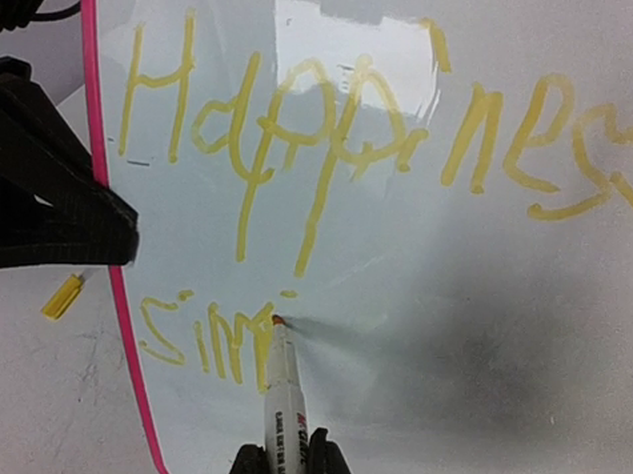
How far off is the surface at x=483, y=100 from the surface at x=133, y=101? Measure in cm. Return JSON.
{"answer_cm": 10.1}
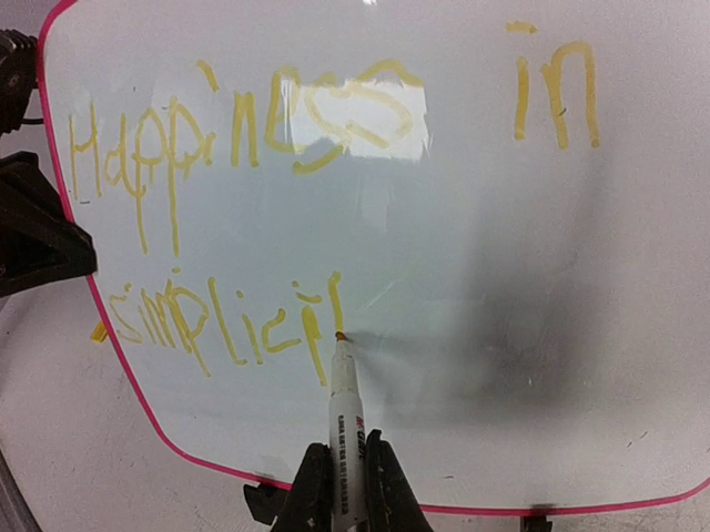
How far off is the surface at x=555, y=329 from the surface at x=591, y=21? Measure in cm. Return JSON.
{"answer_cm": 10.0}
